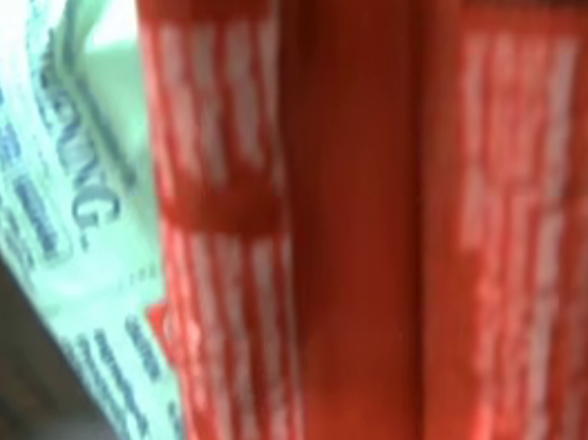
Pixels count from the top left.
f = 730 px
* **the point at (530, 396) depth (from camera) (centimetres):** 5
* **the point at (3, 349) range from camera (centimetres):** 53
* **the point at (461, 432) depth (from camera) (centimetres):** 6
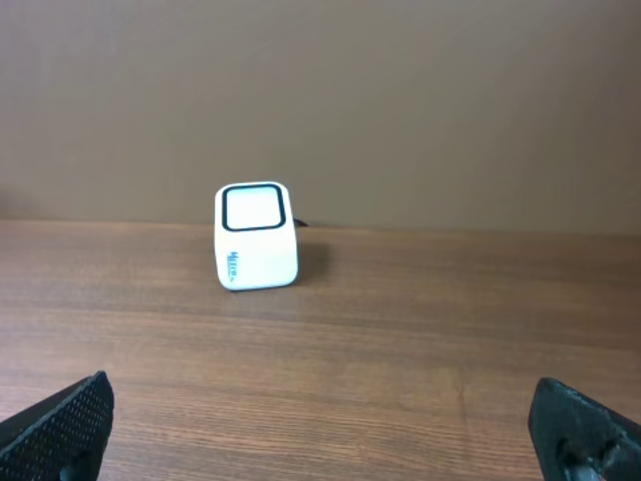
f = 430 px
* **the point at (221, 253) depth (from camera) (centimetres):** 47
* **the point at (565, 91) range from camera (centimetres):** 52
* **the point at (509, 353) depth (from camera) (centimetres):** 39
